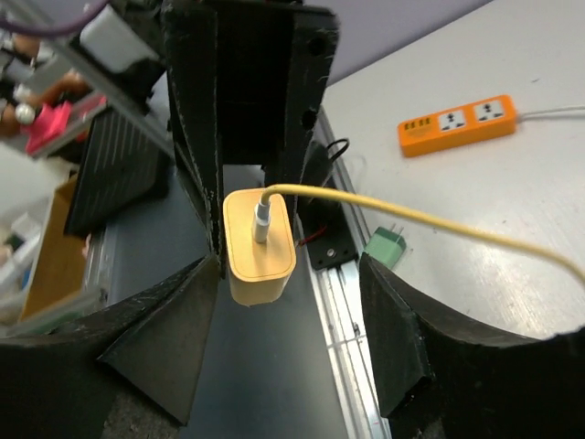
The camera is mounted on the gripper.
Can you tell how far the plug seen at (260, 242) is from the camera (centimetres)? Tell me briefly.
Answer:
The distance between the lens and the plug seen at (260, 242) is 15.4 centimetres.
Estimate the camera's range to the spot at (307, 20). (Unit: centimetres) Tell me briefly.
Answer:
The spot at (307, 20) sits 15.5 centimetres from the camera.
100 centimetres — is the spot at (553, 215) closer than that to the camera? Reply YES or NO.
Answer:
YES
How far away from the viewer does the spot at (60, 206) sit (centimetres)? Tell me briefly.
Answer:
In camera coordinates, the spot at (60, 206) has a depth of 111.8 centimetres.
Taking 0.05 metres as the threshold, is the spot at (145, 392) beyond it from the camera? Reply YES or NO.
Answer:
YES
